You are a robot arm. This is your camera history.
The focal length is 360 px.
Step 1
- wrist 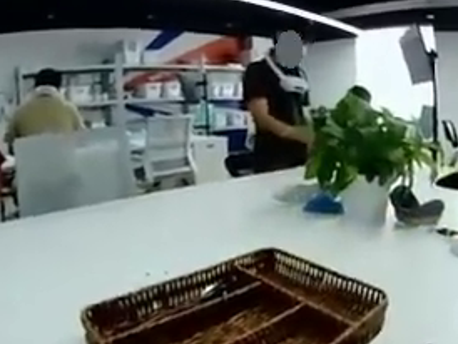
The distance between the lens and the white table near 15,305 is 0.486 m.
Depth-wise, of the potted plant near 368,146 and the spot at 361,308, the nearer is the spot at 361,308.
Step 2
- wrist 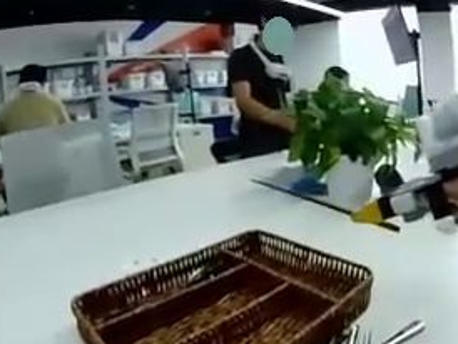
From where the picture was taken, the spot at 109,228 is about 0.814 m away.
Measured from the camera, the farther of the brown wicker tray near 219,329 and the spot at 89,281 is the spot at 89,281.
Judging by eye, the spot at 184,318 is 0.442 m from the camera.
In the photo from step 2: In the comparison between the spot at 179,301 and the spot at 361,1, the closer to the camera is the spot at 179,301.
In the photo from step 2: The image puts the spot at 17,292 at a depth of 0.510 m.
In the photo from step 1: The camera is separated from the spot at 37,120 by 1.834 m.
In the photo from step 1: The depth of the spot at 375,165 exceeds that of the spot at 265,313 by 0.345 m.
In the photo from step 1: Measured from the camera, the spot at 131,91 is 4.421 m away.
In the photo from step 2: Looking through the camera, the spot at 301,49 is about 5.771 m away.
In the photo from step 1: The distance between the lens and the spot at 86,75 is 4.115 m.
